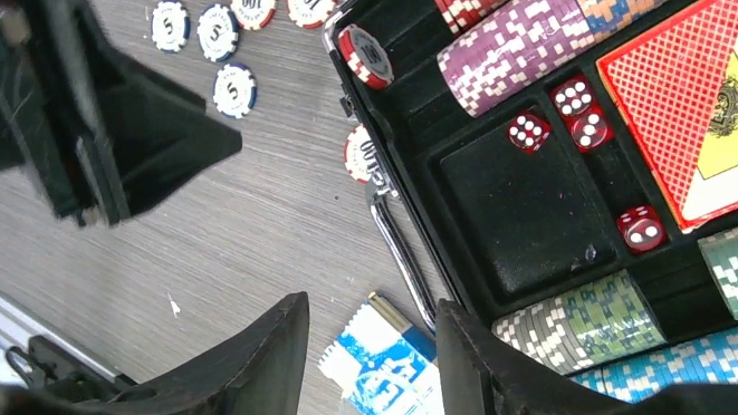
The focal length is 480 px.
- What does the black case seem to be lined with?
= It seems to be lined with black plastic.
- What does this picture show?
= A robot or hand-held gripper is above a grey wood-look surface with an open black case of poker chips, red dice and playing cards.
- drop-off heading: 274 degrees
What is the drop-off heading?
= 274 degrees
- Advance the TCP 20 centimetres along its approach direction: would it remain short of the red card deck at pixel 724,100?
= no
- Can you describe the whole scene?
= An open black case holding rows of coloured poker chips, red dice and playing cards lies on a grey wood-grain surface. More chips are scattered near the top left, and a blue and white packet lies near the bottom. Black gripper parts reach in from the left and bottom edges.
